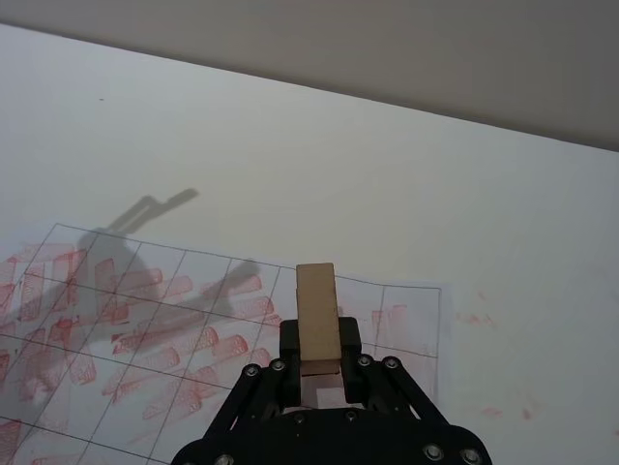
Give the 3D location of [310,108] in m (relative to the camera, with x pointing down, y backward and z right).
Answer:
(-0.108, -0.330, 0.002)

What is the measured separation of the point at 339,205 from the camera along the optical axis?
0.881ft

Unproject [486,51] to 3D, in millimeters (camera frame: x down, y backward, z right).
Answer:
(-134, -281, 133)

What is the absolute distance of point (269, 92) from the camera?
34.7 centimetres

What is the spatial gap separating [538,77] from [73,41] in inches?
17.89

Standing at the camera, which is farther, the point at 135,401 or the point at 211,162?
the point at 211,162

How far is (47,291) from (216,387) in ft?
0.45

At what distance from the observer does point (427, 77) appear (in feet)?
1.04

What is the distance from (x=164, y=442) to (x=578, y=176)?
1.015 feet

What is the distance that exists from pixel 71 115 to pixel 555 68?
399 mm

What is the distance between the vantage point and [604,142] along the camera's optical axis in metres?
0.29

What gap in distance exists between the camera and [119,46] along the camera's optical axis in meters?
0.41

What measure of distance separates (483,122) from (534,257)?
0.457ft

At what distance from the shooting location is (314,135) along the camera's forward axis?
12.18 inches

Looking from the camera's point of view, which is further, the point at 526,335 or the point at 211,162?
the point at 211,162

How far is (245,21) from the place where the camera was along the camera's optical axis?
13.41 inches

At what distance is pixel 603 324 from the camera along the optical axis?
0.687 feet

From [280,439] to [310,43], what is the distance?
0.32m

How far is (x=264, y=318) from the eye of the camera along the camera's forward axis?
0.23m

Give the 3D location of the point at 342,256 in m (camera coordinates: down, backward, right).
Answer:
(0.015, -0.248, 0.022)
